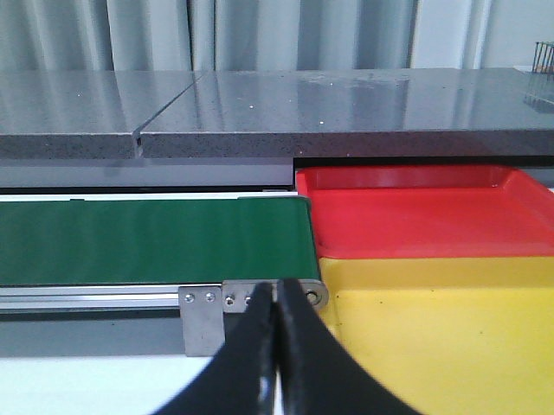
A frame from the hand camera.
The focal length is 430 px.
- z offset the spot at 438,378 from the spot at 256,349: 24.5 cm
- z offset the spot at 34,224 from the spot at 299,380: 34.8 cm
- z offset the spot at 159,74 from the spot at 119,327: 70.4 cm
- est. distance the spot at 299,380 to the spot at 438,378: 30.0 cm
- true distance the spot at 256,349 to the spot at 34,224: 40.9 cm
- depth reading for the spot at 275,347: 8.7 cm
